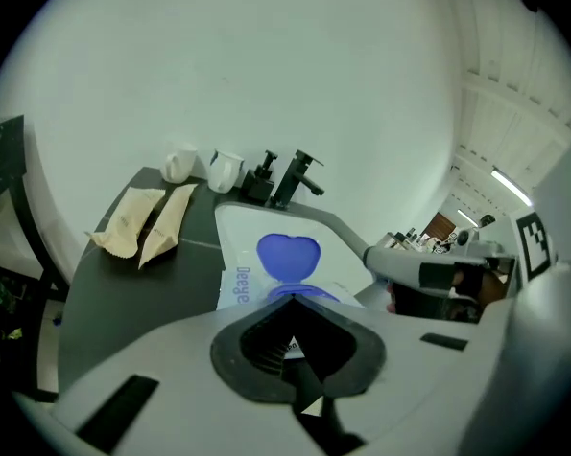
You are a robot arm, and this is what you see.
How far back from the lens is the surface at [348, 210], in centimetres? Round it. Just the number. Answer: 71
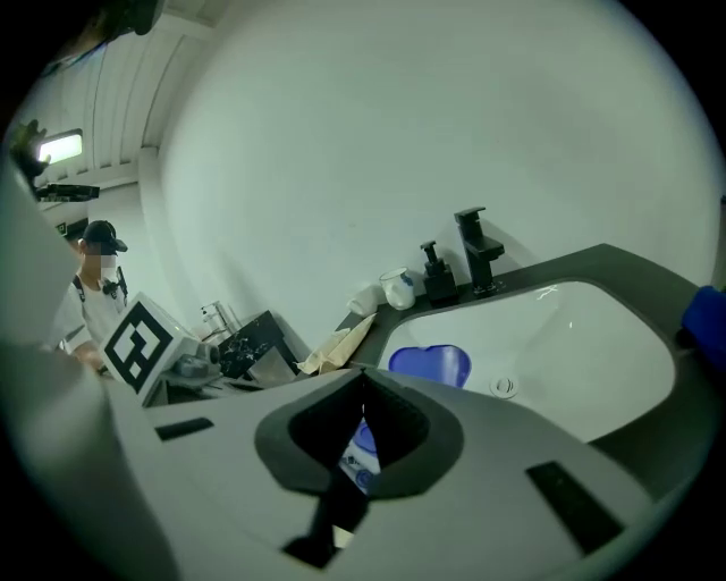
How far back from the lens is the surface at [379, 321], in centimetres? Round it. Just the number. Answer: 41
